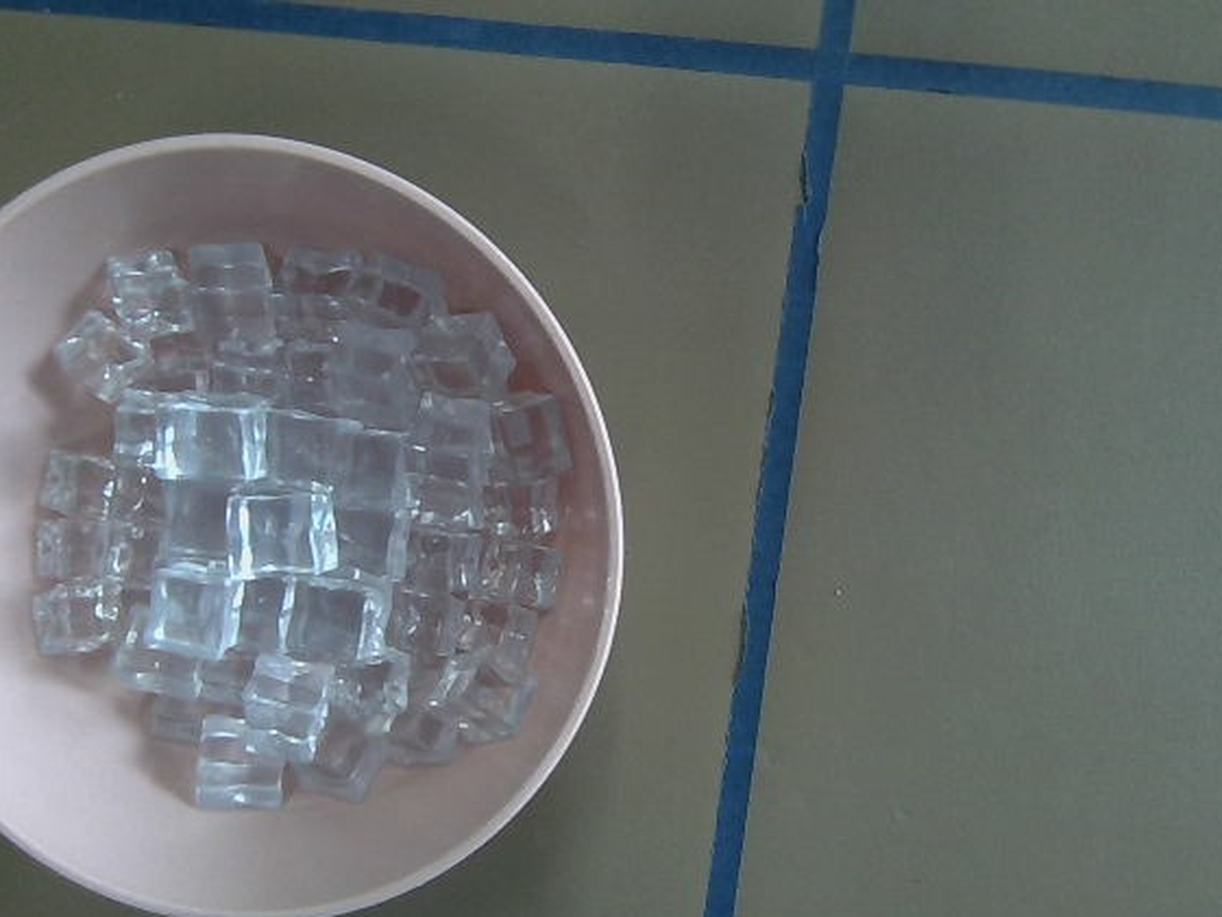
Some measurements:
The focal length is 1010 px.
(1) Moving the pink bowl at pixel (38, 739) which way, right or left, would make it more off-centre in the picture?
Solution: left
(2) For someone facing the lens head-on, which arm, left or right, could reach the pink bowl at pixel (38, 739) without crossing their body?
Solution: right
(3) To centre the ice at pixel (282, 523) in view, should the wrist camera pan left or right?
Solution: left
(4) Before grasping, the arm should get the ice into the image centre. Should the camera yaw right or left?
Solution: left
